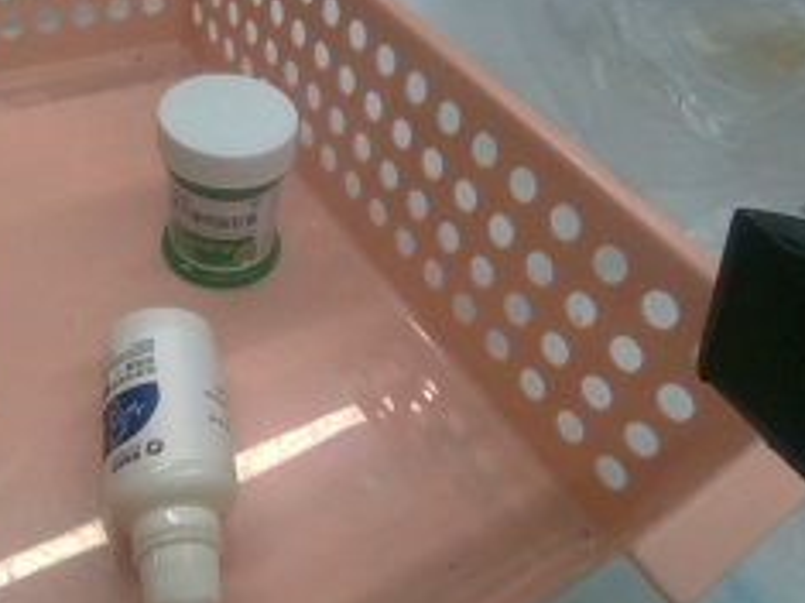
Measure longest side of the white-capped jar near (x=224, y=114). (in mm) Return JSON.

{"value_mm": 64}

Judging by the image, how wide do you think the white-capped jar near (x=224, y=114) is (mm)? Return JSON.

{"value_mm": 31}

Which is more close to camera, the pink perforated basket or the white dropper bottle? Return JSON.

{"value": "white dropper bottle"}

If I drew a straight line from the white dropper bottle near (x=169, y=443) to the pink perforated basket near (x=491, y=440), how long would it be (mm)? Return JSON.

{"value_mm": 96}

